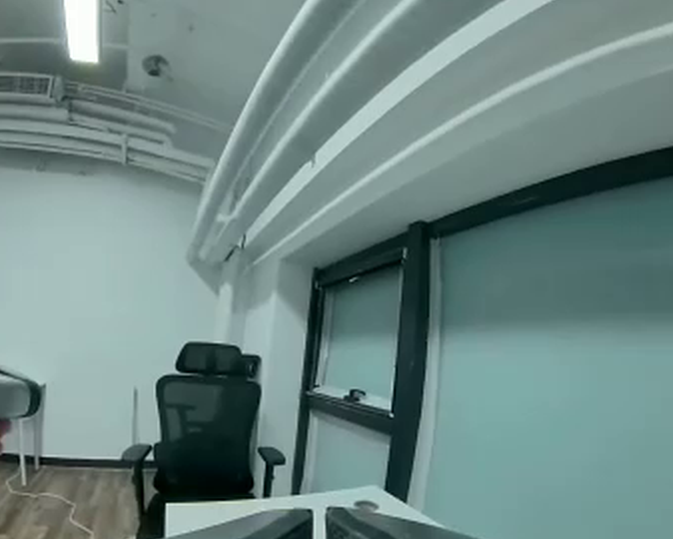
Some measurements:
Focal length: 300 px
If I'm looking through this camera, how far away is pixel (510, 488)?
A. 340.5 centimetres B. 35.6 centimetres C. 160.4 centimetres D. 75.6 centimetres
D
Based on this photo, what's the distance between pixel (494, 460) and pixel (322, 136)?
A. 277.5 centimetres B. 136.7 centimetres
B
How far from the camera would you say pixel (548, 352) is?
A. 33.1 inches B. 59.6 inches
A
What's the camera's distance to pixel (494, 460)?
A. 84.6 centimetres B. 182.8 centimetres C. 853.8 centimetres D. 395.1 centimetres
A
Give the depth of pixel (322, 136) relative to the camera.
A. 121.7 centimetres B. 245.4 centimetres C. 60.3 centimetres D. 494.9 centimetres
A
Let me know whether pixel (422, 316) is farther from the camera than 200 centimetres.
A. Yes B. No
B
